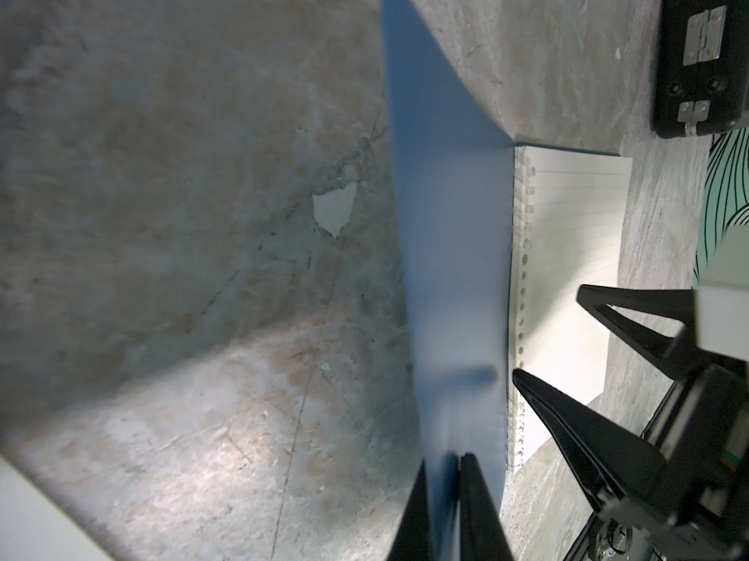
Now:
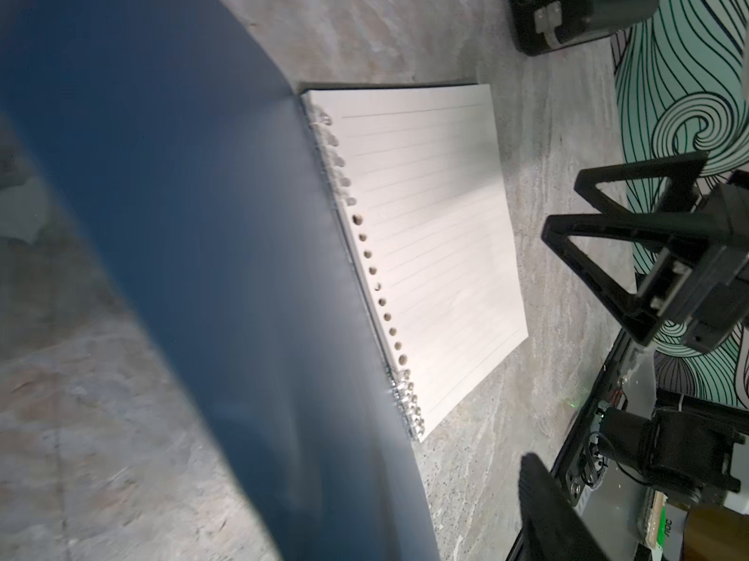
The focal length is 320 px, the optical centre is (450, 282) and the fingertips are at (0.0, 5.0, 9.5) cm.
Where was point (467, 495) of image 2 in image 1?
[524, 533]
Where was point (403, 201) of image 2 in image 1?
[554, 250]
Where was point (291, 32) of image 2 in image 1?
[519, 92]
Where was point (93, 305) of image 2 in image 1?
[353, 296]
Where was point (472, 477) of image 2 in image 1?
[531, 516]
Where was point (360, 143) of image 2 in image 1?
[544, 194]
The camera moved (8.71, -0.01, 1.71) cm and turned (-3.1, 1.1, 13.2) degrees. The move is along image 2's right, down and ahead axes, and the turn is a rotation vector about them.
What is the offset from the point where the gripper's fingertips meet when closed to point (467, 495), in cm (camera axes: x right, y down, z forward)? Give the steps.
Same point in image 1: (524, 533)
Lens distortion: small
Corrected for the turn = (524, 533) rotated by (3.1, -1.1, -13.2) degrees = (566, 484)
Disparity in x = 566 - 467 = 99 px
Pixels from centre = 566 - 450 = 116 px
Depth = (focal length * move right - pixels from centre * move ahead) / disparity = (320 * 8.71 - 116 * 1.71) / 99 = (2787.2 - 198.36) / 99 = 2588.84 / 99 = 26.1 cm
Right of the camera: about 1.4 cm
Down from the camera: about 16.2 cm
Offset = (right, down, depth) - fingertips = (1.4, 16.2, 26.1) - (0.0, 5.0, 9.5) = (1.4, 11.2, 16.6) cm
Between the fingers? no
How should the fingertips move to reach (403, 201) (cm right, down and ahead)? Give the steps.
Same point in image 1: (554, 250)
Lens distortion: small
Corrected for the turn = (554, 250) rotated by (3.1, -1.1, -13.2) degrees = (536, 210)
Disparity in x = 536 - 403 = 133 px
Pixels from centre = 536 - 450 = 86 px
Depth = (focal length * move right - pixels from centre * move ahead) / disparity = (320 * 8.71 - 86 * 1.71) / 133 = (2787.2 - 147.06) / 133 = 2640.14 / 133 = 19.9 cm
Right of the camera: about -2.9 cm
Down from the camera: about -4.7 cm
Offset = (right, down, depth) - fingertips = (-2.9, -4.7, 19.9) - (0.0, 5.0, 9.5) = (-2.9, -9.7, 10.4) cm
Between the fingers? no
